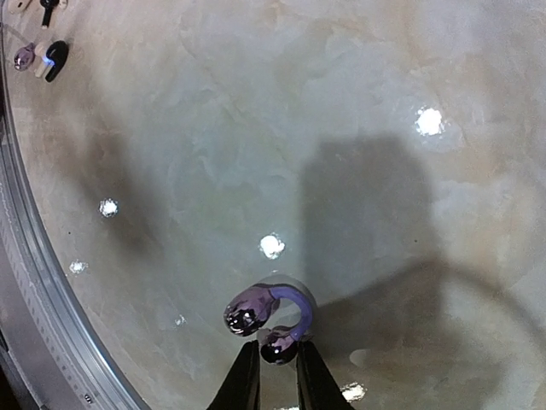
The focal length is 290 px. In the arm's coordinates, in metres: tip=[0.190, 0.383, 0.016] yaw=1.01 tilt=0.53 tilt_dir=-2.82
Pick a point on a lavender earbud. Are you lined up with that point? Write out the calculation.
Lavender earbud: at (252, 307)
Spot straight below the gripper: (278, 353)
Gap right in the image ≈ -0.006 m
Gap up in the image ≈ 0.020 m
Image right, in the arm's axes = (cos(yaw), sin(yaw)) = (cos(1.01), sin(1.01)) = (0.532, 0.847)
Image up, in the arm's axes = (-sin(yaw), cos(yaw)) = (-0.847, 0.532)
Move = gap right × image right + gap up × image up = -0.006 × (0.532, 0.847) + 0.020 × (-0.847, 0.532) = (-0.020, 0.006) m
Goal = tip + move = (0.190, 0.383) + (-0.020, 0.006) = (0.170, 0.389) m
Length of the move = √((-0.020)² + 0.006²) = 0.021 m
Lined up (within 0.02 m)? 0.021 ≥ 0.02, so no
